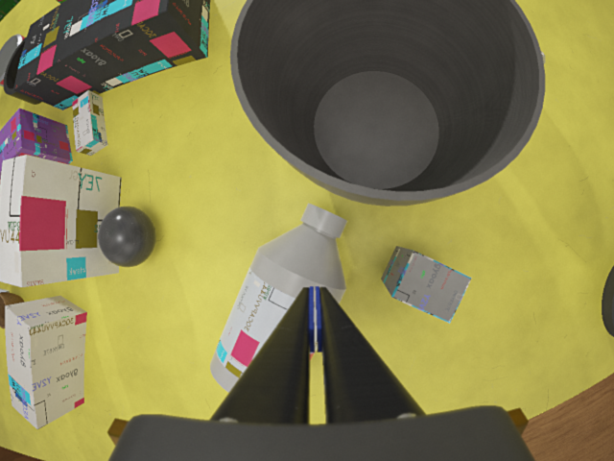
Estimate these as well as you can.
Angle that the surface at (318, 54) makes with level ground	79 deg
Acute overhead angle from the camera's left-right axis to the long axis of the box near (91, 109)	71 deg
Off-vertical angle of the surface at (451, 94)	14 deg
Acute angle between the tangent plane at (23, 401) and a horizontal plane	0 deg
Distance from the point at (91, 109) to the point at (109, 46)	82 mm
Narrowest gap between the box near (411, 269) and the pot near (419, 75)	25 mm
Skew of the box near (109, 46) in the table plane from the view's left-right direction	5 deg
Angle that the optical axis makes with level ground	82 deg
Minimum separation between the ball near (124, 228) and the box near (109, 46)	140 mm
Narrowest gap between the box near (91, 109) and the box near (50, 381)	165 mm
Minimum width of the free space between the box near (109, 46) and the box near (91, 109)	6 mm
